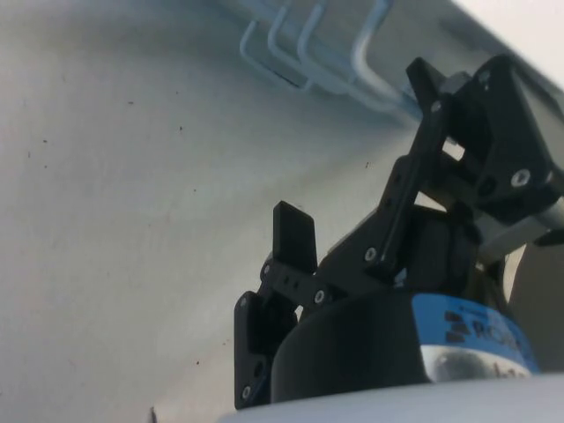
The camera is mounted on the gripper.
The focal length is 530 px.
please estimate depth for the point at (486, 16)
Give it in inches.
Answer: approximately 6.1 in
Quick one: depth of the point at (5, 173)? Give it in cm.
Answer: approximately 46.1 cm
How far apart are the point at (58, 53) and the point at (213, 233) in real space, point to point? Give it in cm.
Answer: approximately 20.6 cm
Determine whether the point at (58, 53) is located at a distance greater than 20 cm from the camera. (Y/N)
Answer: Y
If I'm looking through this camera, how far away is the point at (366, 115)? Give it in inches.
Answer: approximately 20.5 in
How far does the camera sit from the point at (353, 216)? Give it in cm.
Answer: approximately 55.4 cm
